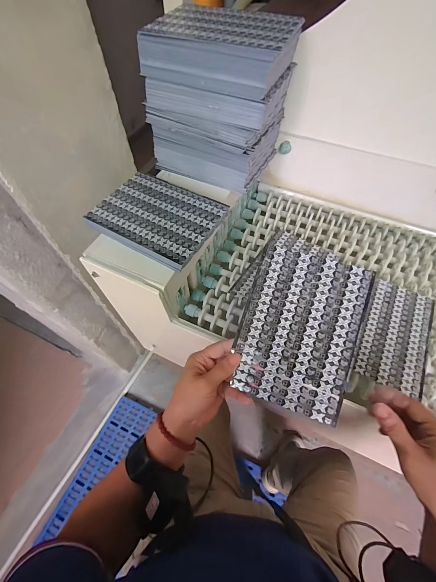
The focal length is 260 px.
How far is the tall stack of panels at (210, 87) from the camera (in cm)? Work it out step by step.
Opposite edges: (222, 8), (223, 189)
Physical size ≈ 30.6 cm
Apparent size = √((223 − 222)² + (189 − 8)²) = 181 px
Distance = focal length × physical size / apparent size = 260 × 30.6 / 181 = 44.0 cm
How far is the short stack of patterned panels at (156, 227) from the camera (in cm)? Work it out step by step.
Opposite edges: (84, 218), (229, 208)
Physical size ≈ 23.9 cm
Apparent size = √((229 − 84)² + (218 − 208)²) = 145 px
Distance = focal length × physical size / apparent size = 260 × 23.9 / 145 = 42.9 cm
